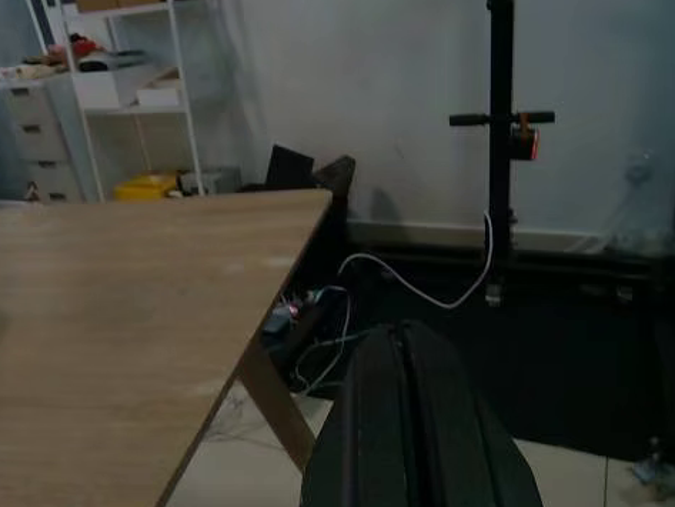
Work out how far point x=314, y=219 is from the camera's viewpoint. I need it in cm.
That's 60 cm.
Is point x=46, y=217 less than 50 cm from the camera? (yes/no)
no
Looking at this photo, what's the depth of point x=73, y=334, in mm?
Maybe 447 mm.
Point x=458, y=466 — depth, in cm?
It's 7 cm away.
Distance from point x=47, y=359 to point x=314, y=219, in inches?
I get 11 in.
